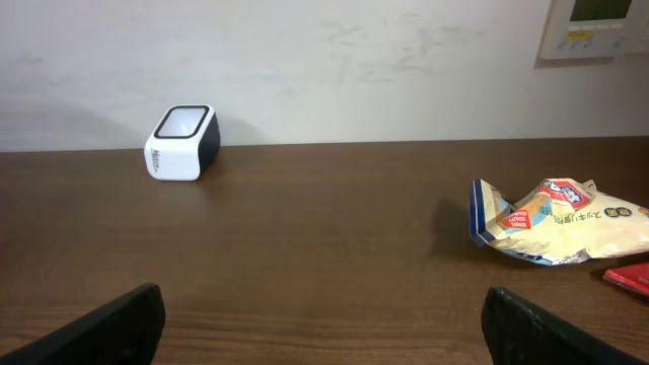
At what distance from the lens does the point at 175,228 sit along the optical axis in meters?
0.412

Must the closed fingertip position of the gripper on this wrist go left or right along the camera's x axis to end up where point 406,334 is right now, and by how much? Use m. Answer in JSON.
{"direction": "right", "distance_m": 0.070}

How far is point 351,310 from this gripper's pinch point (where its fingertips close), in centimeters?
21.5

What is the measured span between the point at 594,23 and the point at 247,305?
2.050ft

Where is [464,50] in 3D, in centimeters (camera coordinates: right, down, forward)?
(23.1, -21.1, 52.6)

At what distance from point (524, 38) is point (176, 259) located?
0.590 meters

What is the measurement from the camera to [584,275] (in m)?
0.314

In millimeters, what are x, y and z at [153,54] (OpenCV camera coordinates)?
(-289, -218, 562)

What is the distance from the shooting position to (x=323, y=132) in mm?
614

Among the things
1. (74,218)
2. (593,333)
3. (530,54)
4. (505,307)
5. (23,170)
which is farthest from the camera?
(23,170)

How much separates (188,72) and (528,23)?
0.559 m

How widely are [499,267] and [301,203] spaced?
0.803 ft

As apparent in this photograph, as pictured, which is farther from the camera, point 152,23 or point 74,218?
point 152,23

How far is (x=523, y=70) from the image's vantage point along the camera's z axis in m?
0.536

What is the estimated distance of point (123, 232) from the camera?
0.410 m

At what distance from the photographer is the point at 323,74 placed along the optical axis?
1.840 feet

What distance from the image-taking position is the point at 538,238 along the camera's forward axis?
302mm

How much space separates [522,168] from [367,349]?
1.287 ft

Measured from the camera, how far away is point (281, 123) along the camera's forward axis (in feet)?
2.002

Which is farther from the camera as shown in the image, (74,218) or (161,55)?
(161,55)

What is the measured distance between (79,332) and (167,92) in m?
0.609

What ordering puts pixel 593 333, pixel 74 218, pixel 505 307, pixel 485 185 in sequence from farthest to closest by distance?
pixel 74 218 → pixel 485 185 → pixel 593 333 → pixel 505 307

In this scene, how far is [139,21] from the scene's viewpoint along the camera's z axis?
0.537m

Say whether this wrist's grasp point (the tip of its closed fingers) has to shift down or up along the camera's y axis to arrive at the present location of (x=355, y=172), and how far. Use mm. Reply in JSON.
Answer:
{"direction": "up", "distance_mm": 48}

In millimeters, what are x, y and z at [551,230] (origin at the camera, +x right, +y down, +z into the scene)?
(215, 46, 306)

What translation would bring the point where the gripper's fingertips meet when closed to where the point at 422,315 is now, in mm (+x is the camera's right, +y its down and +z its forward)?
(88, 82, 190)

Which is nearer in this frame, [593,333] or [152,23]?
[593,333]
